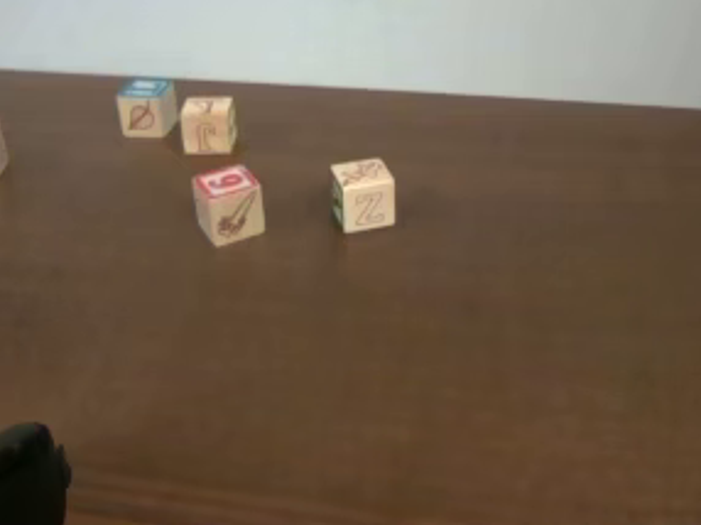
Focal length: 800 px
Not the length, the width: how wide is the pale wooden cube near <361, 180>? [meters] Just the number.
0.035

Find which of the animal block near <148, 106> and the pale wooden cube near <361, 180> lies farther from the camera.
animal block

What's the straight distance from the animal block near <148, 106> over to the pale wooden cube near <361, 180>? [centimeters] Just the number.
18.9

